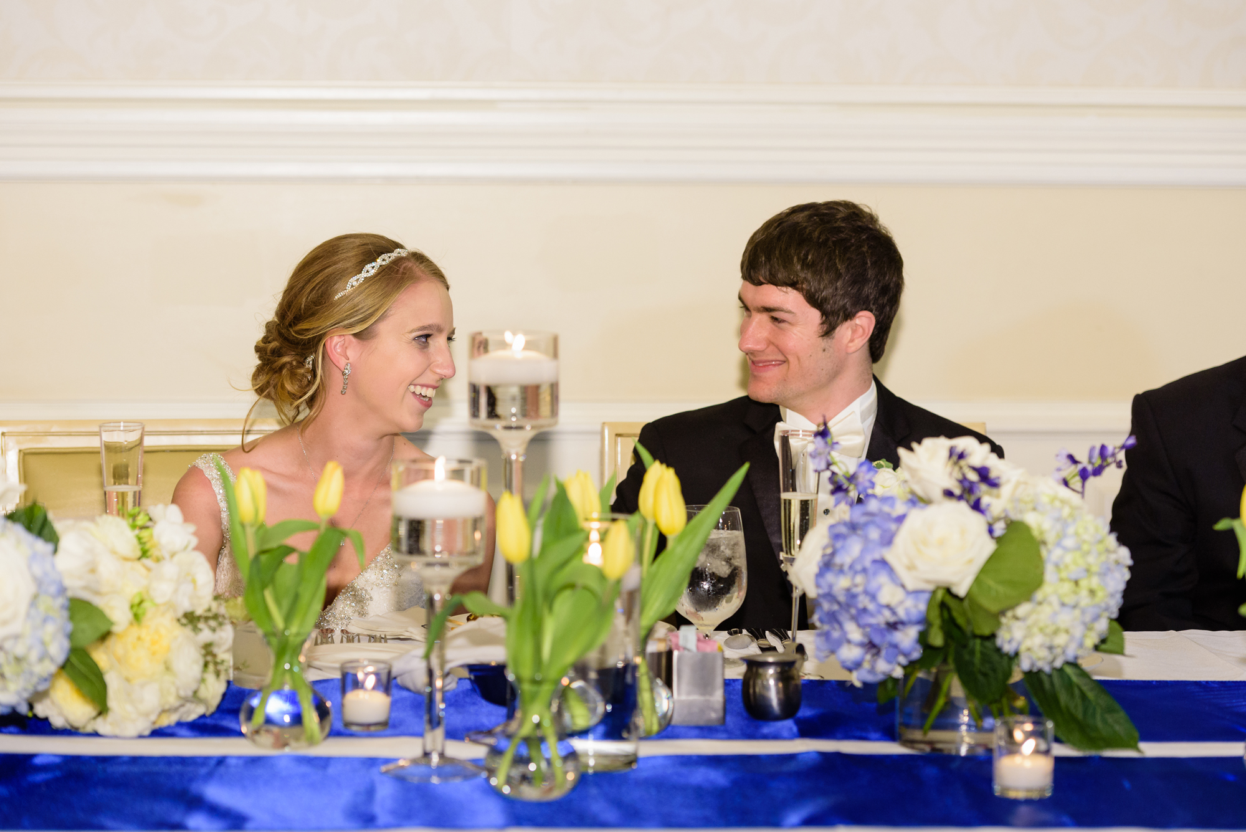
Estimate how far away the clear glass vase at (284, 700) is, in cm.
316.8
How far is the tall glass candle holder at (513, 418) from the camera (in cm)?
316.8
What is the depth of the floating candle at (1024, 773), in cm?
307.9
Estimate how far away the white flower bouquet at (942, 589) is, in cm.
313.4
